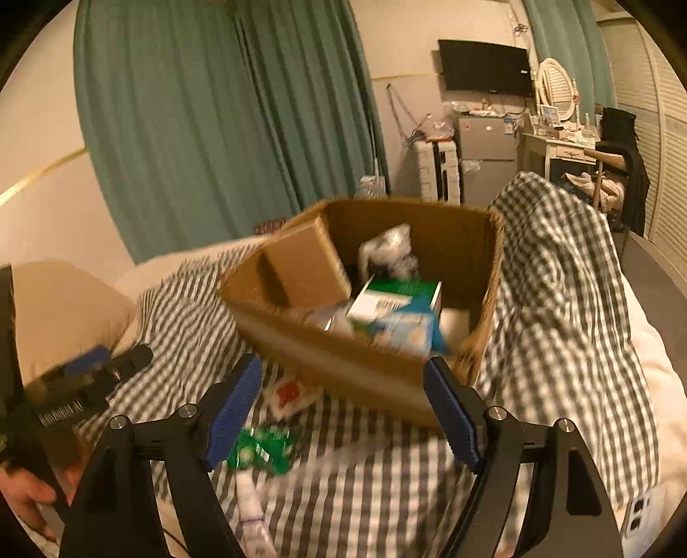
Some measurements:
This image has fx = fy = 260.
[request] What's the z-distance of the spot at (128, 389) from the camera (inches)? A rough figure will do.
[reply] about 11 in
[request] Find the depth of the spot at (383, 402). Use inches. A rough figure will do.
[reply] about 9 in
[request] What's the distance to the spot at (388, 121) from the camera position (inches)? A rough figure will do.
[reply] about 68 in
